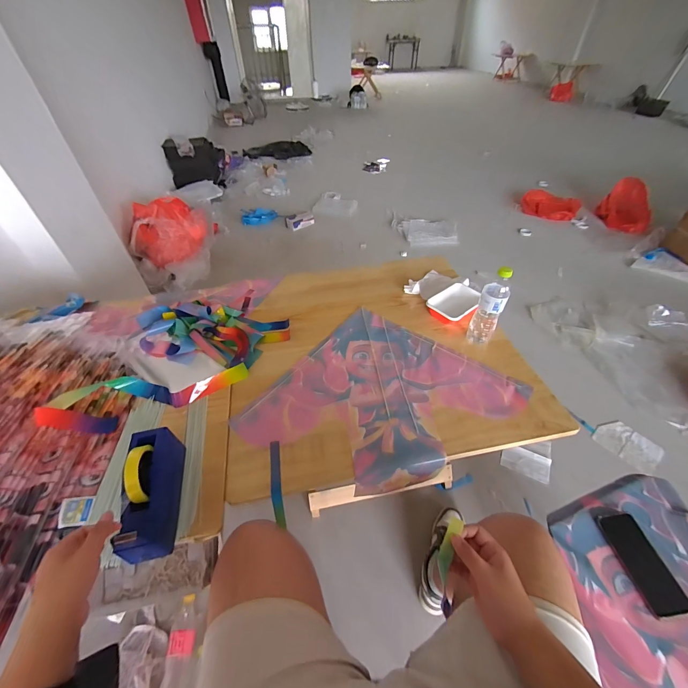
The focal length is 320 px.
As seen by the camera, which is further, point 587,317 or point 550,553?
point 587,317

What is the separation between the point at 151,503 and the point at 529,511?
112.1 cm

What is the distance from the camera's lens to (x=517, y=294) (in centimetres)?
165.1

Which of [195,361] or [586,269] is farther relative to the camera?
[586,269]

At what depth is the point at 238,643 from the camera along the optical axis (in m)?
0.43

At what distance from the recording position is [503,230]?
224.5cm

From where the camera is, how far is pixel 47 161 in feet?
3.88

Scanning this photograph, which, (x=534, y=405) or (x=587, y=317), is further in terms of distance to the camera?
(x=587, y=317)

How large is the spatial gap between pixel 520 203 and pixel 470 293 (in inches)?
73.16

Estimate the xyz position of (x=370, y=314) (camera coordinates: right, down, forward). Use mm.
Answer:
(82, -92, 988)

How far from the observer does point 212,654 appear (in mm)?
438

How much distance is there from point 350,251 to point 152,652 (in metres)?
2.04

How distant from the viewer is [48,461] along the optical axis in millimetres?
623

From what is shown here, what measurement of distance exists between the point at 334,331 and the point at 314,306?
0.434 ft

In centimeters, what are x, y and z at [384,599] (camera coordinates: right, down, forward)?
(11.4, 71.2, 89.0)

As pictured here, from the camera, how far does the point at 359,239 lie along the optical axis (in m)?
2.25

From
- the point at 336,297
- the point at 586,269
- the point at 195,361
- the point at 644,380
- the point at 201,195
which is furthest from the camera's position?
the point at 201,195

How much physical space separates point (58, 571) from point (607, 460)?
5.084ft

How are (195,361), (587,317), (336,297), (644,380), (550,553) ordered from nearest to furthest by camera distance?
(550,553) < (195,361) < (336,297) < (644,380) < (587,317)

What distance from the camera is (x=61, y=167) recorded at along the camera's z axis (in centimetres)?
124.4

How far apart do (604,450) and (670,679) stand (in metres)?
0.85

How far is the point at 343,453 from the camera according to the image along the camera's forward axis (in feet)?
2.25

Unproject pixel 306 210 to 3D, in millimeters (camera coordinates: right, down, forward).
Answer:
(-299, -1073, 2566)
